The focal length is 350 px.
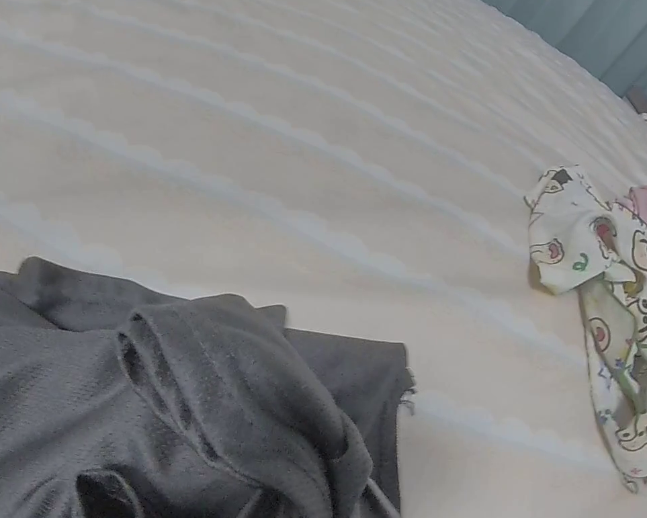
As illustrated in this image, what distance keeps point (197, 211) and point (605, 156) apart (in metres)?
0.634

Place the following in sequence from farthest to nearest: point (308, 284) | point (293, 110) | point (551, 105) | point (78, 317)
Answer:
point (551, 105), point (293, 110), point (308, 284), point (78, 317)

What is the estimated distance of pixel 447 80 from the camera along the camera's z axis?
1.297ft

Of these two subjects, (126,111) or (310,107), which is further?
(310,107)

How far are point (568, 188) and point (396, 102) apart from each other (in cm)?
18.4

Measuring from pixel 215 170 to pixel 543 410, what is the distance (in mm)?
268

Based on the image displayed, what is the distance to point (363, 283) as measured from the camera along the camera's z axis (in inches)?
8.03

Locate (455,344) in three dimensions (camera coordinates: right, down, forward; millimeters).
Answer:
(81, 51, 201)

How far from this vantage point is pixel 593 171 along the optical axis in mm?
420

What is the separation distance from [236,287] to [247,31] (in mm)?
289

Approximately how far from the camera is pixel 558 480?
17.3 cm

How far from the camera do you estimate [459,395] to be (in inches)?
7.28

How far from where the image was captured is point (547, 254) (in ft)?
0.848

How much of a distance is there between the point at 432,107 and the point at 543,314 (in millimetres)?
230

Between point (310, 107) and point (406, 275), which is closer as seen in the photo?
point (406, 275)

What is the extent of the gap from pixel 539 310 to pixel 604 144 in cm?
50.3

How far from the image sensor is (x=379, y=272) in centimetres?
21.1

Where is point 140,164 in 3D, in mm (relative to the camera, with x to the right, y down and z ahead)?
(-114, -61, 202)

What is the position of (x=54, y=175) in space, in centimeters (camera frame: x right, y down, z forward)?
(-16.5, -5.5, 18.1)

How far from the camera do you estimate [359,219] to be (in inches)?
9.00

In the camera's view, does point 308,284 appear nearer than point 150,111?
Yes

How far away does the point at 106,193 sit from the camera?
0.607 feet

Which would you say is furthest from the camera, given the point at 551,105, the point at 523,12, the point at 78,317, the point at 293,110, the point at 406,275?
the point at 523,12
